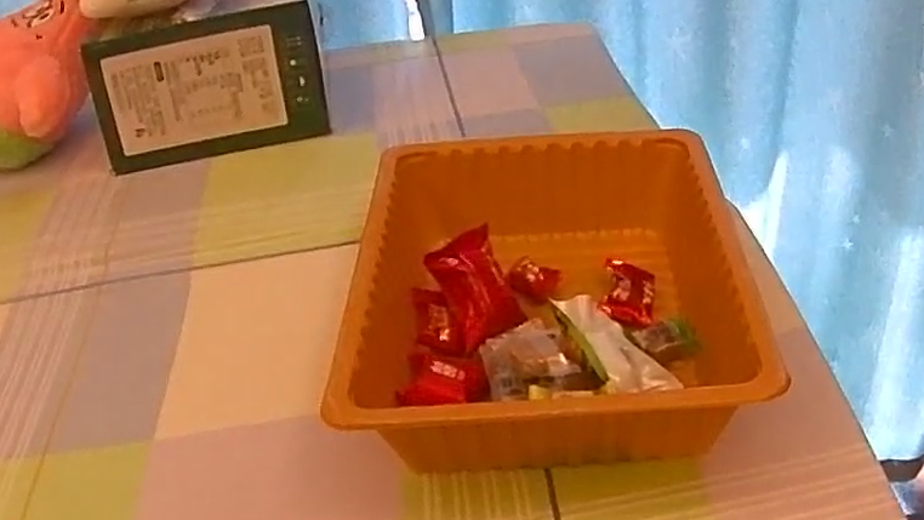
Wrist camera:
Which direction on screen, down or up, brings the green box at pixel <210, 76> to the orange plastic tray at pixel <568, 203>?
down
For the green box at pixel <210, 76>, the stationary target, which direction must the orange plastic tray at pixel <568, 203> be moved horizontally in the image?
left
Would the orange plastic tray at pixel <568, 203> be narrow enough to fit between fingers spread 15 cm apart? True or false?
false
